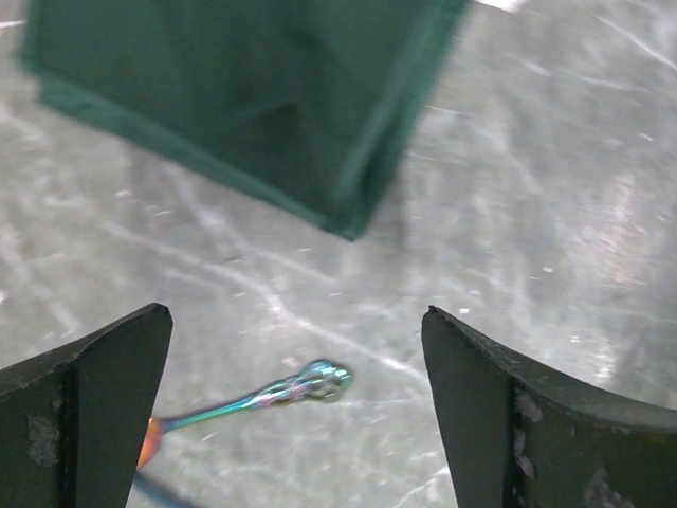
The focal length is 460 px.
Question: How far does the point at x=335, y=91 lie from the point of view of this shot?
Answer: 22.9 centimetres

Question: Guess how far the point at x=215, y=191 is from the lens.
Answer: 25.9 centimetres

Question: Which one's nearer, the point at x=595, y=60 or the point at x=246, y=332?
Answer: the point at x=595, y=60

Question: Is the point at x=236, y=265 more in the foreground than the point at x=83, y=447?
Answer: no

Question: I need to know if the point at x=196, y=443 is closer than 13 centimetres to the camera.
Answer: no

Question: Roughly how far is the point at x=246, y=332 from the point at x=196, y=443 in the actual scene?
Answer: 9.0 centimetres

